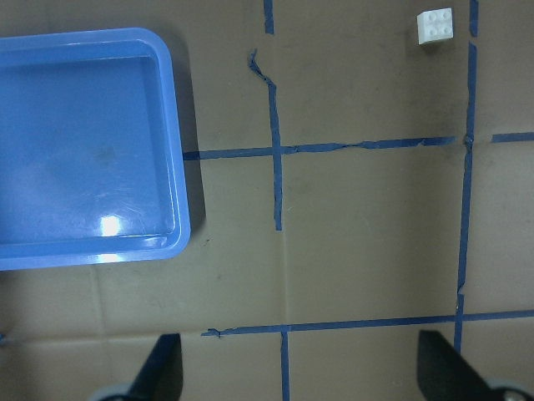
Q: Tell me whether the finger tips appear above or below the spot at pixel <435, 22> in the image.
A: In the image, the finger tips are below the spot at pixel <435, 22>.
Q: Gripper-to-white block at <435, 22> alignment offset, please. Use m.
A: I'd say 0.170m right and 0.222m up.
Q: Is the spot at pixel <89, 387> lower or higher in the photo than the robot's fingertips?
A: The spot at pixel <89, 387> is lower in the photo.
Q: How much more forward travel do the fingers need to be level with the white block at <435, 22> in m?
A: 0.291m more.
